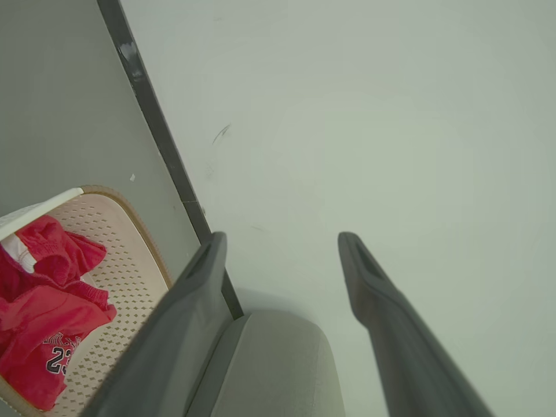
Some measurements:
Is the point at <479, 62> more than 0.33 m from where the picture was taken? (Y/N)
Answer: Y
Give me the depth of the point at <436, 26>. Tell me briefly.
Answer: 0.41 m from the camera.
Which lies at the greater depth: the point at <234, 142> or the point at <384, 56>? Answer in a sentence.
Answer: The point at <234, 142> is further.
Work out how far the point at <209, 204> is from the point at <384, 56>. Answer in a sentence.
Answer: My estimate is 0.51 m.
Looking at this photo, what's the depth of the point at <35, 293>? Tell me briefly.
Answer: Maybe 0.32 m.
